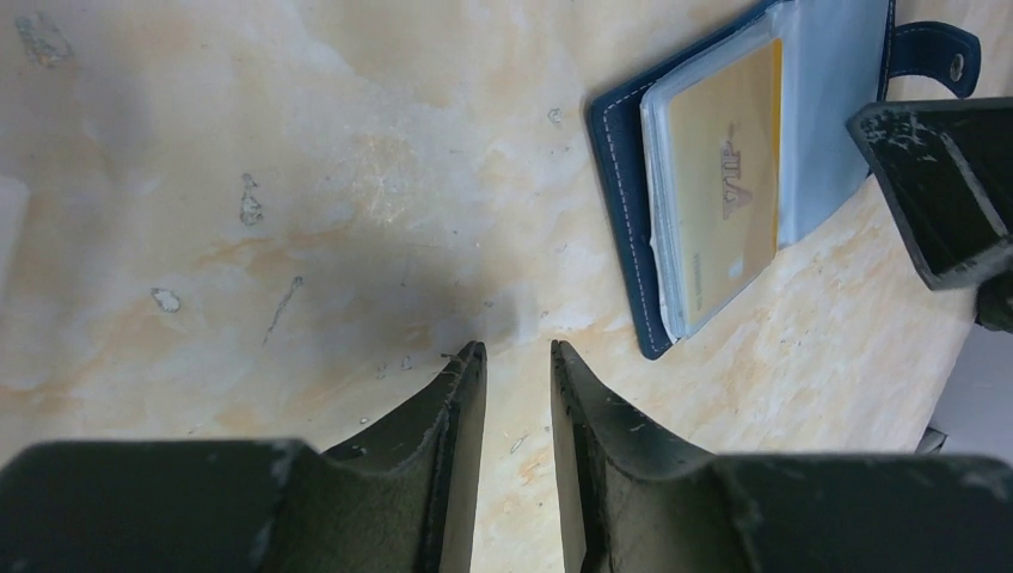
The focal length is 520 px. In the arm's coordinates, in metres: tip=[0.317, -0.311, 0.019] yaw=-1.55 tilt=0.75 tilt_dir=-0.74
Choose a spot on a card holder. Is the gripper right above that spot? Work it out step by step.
Card holder: at (926, 44)
Where the gripper would land: (498, 341)
Offset right in the image ≈ 0.190 m
Offset up in the image ≈ 0.090 m
Image right, in the arm's axes = (cos(yaw), sin(yaw)) = (cos(-1.55), sin(-1.55)) = (0.021, -1.000)
Image up, in the arm's axes = (-sin(yaw), cos(yaw)) = (1.000, 0.021)
Move = offset right × image right + offset up × image up = 0.190 × (0.021, -1.000) + 0.090 × (1.000, 0.021) = (0.094, -0.188) m
New position = tip + move = (0.317, -0.311) + (0.094, -0.188) = (0.411, -0.499) m
Distance to move = √(0.094² + (-0.188)²) = 0.210 m
Lined up (within 0.02 m)? 0.210 ≥ 0.02, so no
